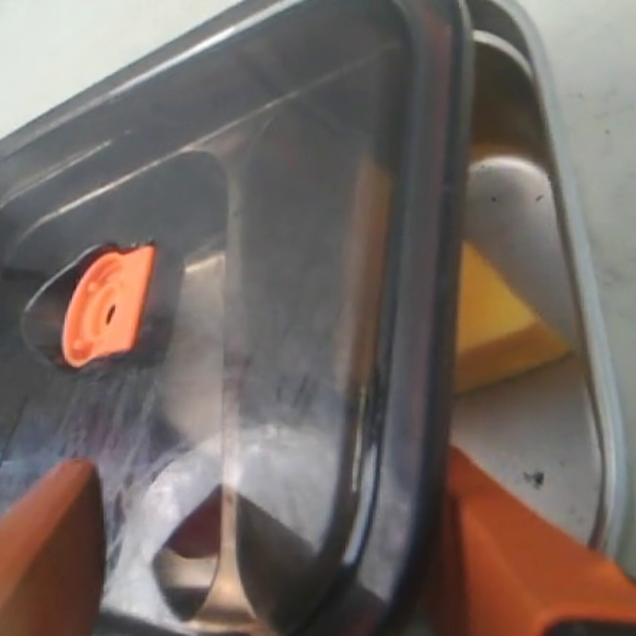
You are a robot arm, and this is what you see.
Q: Along the tool's pointing axis, how far past the tip is the yellow cheese seen at (494, 328)? A rough figure will do.
A: 55 mm
Q: Distance of the dark translucent lid seen at (229, 259) from the gripper fingertips? A rough figure will do.
A: 57 mm
Q: How far is the box seen at (586, 361) beyond where the jaws currently end, along the gripper axis? A rough figure will do.
A: 58 mm
Q: quick check: the yellow cheese seen at (494, 328) left or right of the tool tip
A: Right
Q: left or right to line up w/ the box seen at (586, 361)?
A: Right
